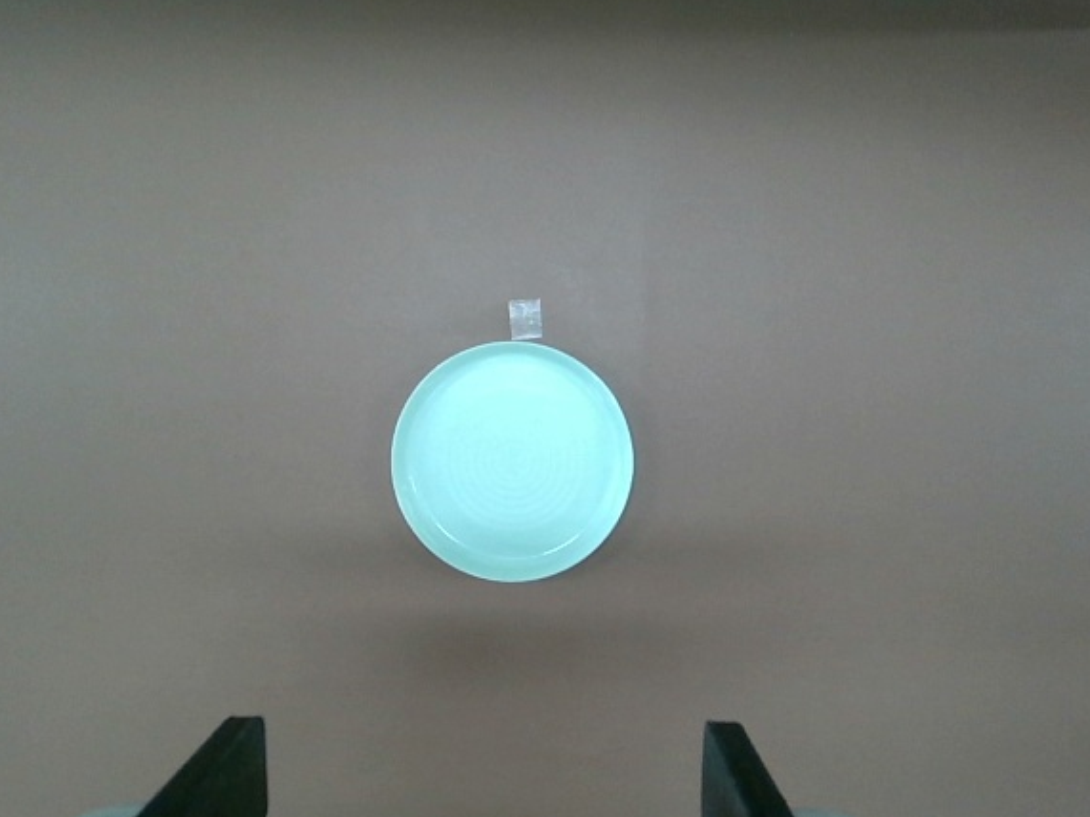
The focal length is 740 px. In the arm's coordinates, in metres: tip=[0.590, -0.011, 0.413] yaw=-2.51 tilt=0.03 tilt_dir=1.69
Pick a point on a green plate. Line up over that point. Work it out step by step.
Green plate: pixel (512, 447)
Going straight down, the gripper lands at: (527, 476)
Error right in the picture ≈ -0.011 m
Error up in the picture ≈ 0.023 m
Picture right, in the arm's axes = (cos(yaw), sin(yaw)) = (cos(-2.51), sin(-2.51)) = (-0.807, -0.590)
Picture up, in the arm's axes = (-sin(yaw), cos(yaw)) = (0.590, -0.807)
Move = error right × picture right + error up × picture up = -0.011 × (-0.807, -0.590) + 0.023 × (0.590, -0.807) = (0.022, -0.012) m
Goal = tip + move = (0.590, -0.011) + (0.022, -0.012) = (0.612, -0.023) m
Distance to move = √(0.022² + (-0.012)²) = 0.025 m
Lined up already (within 0.02 m)? 0.025 ≥ 0.02, so no
